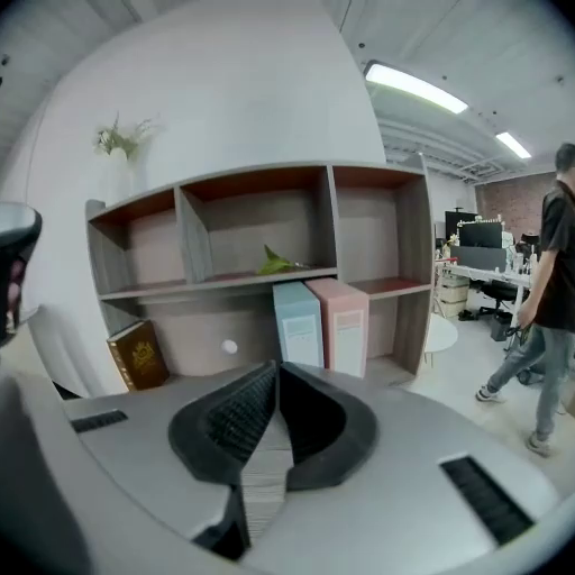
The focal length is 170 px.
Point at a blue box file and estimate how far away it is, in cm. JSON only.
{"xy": [299, 325], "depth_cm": 20.2}
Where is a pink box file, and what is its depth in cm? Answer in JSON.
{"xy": [345, 325], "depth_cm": 21.3}
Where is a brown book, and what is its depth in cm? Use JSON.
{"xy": [140, 355], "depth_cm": 38.6}
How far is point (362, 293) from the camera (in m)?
0.21
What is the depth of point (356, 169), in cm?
29.6
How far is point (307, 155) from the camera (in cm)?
39.8
